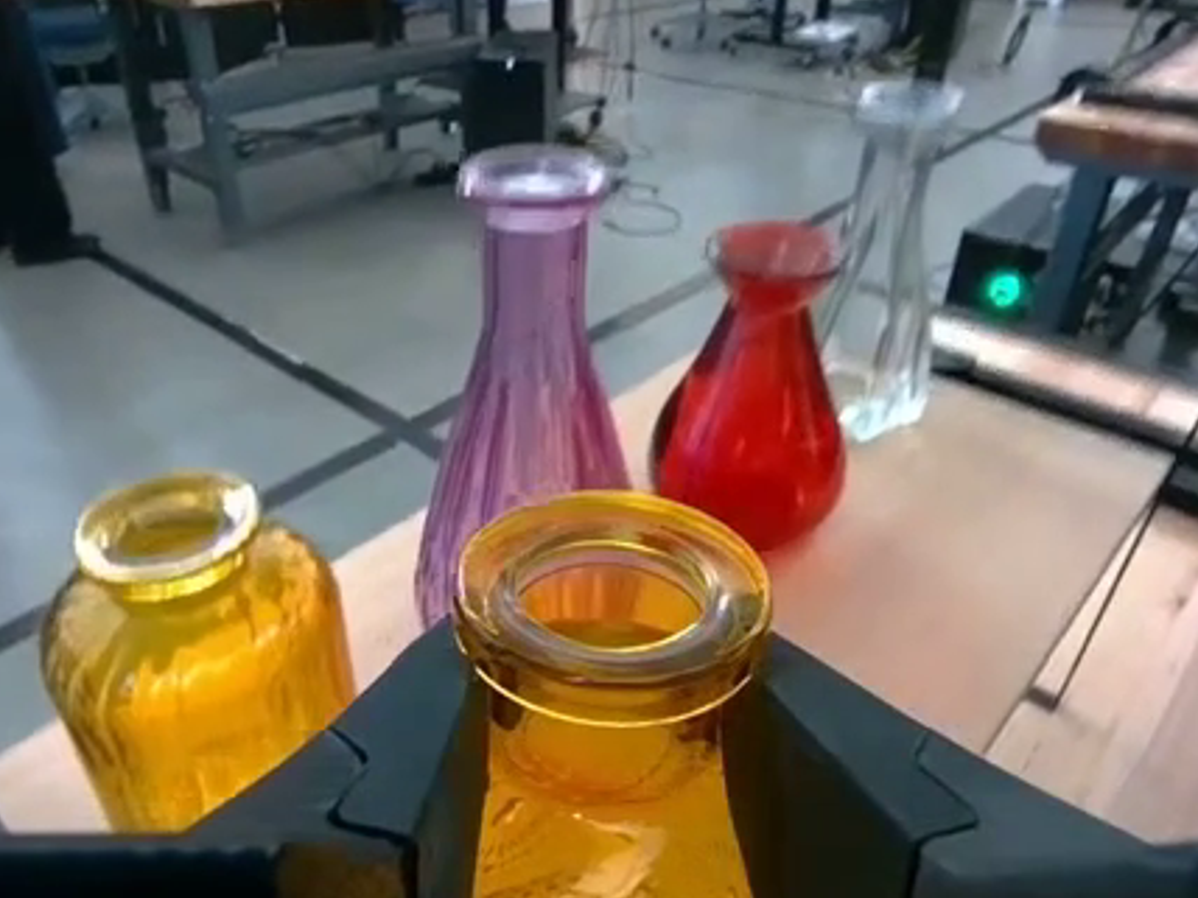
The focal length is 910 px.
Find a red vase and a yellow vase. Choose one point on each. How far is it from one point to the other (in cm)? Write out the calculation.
Red vase: at (745, 440), depth ≈ 29.4 cm
Yellow vase: at (194, 633), depth ≈ 17.0 cm
Difference across the image ≈ 14.0 cm
Depth difference = 29.4 - 17.0 = 12.4 cm
Straight-line distance = √(difference across the image² + depth difference²) = √(14.0² + 12.4²) = 18.7 cm
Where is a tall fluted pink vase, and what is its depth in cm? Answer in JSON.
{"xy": [536, 440], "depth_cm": 22.3}
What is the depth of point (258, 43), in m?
3.35
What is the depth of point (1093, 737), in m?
0.43
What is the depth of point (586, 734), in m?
0.09
